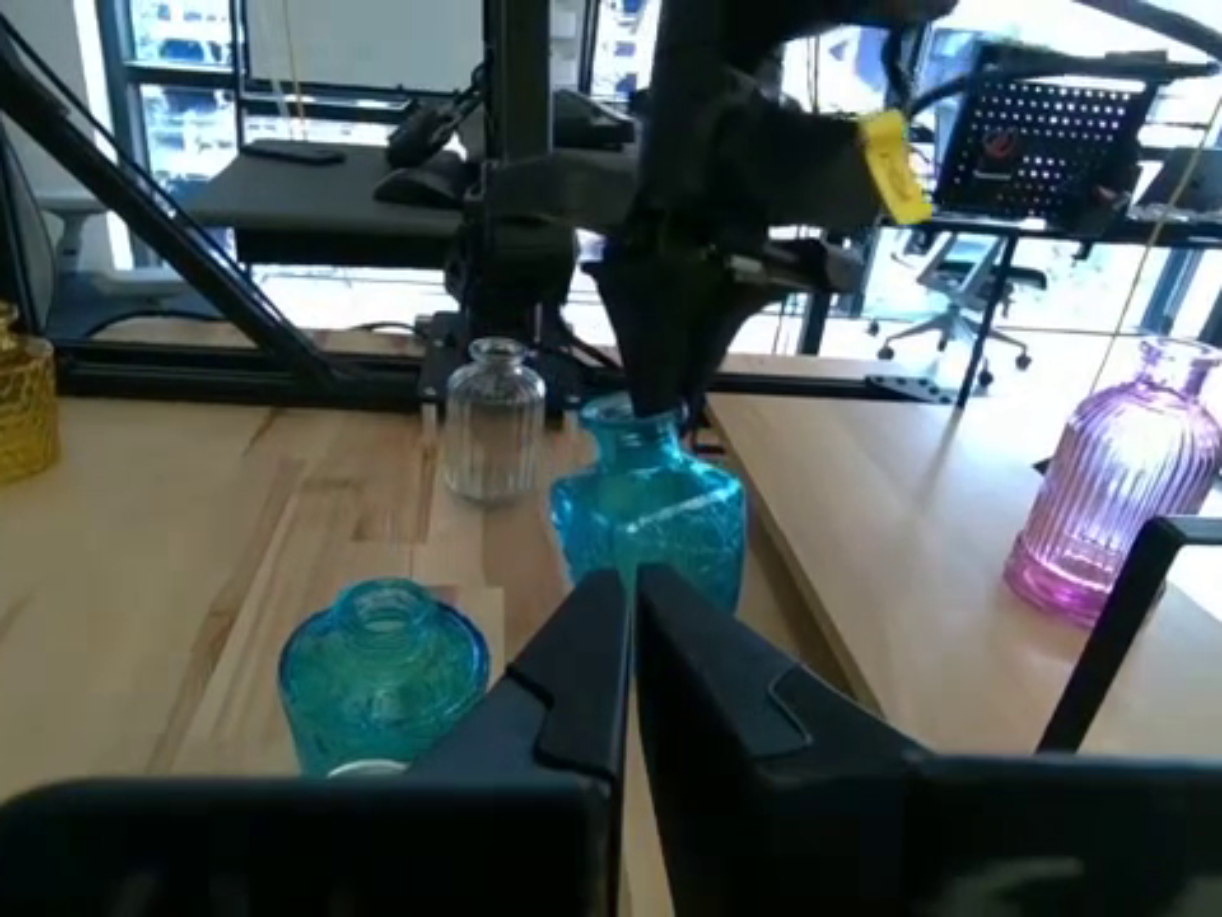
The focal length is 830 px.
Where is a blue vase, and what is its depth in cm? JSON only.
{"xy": [650, 508], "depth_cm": 34.2}
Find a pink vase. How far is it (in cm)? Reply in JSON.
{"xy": [1136, 462], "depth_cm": 35.4}
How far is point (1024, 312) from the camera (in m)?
3.56
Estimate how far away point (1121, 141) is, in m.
2.09
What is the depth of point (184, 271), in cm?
59.0
